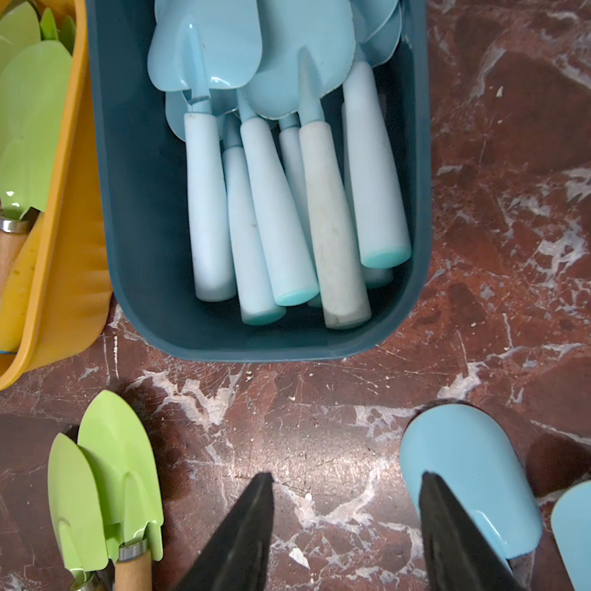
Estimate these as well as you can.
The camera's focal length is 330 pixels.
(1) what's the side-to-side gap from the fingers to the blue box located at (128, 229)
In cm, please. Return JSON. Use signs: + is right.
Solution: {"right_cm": -12.2}
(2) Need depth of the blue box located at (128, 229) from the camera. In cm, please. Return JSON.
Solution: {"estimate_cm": 18.4}
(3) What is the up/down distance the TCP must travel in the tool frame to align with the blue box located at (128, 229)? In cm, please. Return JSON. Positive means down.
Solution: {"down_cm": -3.7}
